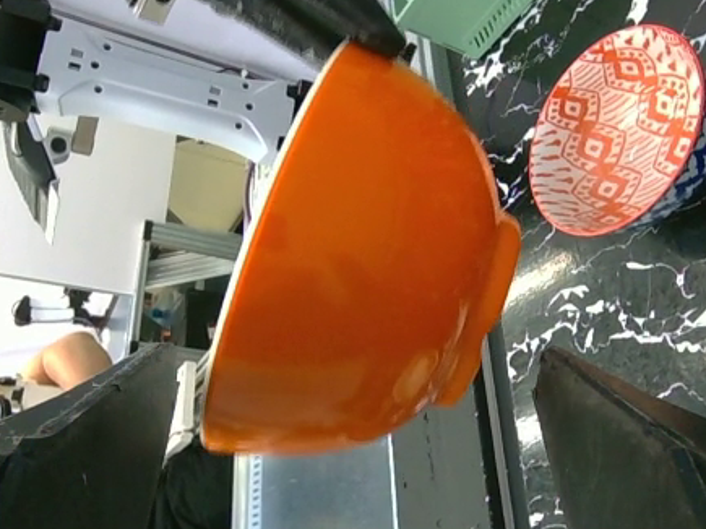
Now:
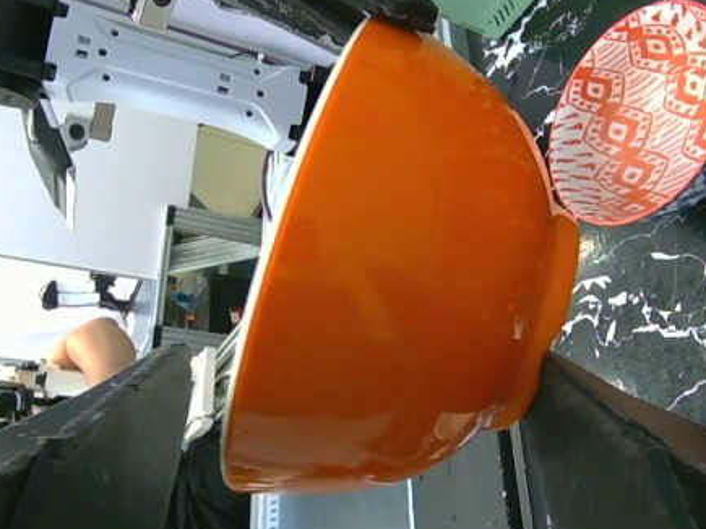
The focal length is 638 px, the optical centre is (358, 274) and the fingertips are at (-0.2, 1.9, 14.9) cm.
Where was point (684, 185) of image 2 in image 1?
[656, 198]
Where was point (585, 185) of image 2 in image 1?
[563, 198]
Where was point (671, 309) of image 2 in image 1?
[645, 315]
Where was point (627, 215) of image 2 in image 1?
[603, 226]
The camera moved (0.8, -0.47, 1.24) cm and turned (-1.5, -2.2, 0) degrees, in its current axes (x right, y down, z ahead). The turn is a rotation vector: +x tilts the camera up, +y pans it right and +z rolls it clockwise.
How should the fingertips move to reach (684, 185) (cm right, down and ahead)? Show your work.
In image 1: (656, 198)
Lens distortion: small
Without the rotation = (656, 198) rotated by (1.5, 2.2, 0) degrees = (688, 179)
Shift in y = 179 - 185 = -6 px, too small to triangulate
Depth by eye ≈ 29.0 cm
Right of the camera = (x - centre x) * depth / focal length = (684 - 358) * 29.0 / 638 = 14.8 cm
Down from the camera = (y - centre y) * depth / focal length = (185 - 274) * 29.0 / 638 = -4.0 cm
From the fingertips = (right, down, depth) - fingertips = (14.8, -4.0, 29.0) - (-0.2, 1.9, 14.9) = (15.0, -5.9, 14.1) cm
Between the fingers? no
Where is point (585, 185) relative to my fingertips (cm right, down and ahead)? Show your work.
In image 1: (563, 198)
Lens distortion: small
Without the rotation = (563, 198) rotated by (1.5, 2.2, 0) degrees = (591, 180)
Shift in x = 591 - 585 = 6 px, too small to triangulate
Depth by eye ≈ 36.8 cm
Right of the camera = (x - centre x) * depth / focal length = (585 - 358) * 36.8 / 638 = 13.1 cm
Down from the camera = (y - centre y) * depth / focal length = (185 - 274) * 36.8 / 638 = -5.1 cm
From the fingertips = (right, down, depth) - fingertips = (13.1, -5.1, 36.8) - (-0.2, 1.9, 14.9) = (13.3, -7.0, 21.9) cm
Between the fingers? no
